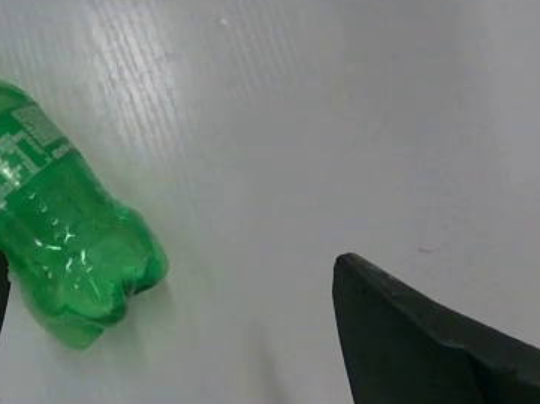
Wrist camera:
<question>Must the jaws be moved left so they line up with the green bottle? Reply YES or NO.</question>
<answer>YES</answer>
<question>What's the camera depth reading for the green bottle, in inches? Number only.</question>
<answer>8.9</answer>
